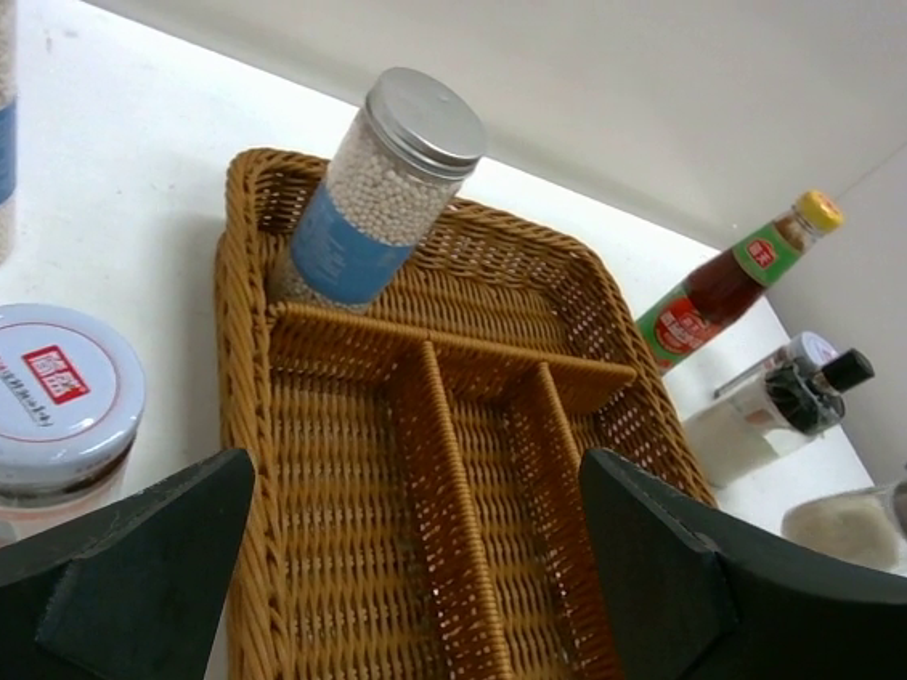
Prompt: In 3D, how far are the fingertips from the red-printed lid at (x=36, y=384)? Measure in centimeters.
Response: 12.8 cm.

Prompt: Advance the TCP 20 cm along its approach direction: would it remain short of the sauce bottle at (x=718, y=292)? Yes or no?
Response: Yes.

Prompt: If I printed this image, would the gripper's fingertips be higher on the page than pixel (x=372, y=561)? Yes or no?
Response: Yes.

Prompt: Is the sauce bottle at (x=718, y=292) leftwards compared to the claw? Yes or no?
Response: No.

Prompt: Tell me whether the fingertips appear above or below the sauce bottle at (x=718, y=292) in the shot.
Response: Below.

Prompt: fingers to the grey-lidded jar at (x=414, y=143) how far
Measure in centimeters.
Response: 17.2 cm.

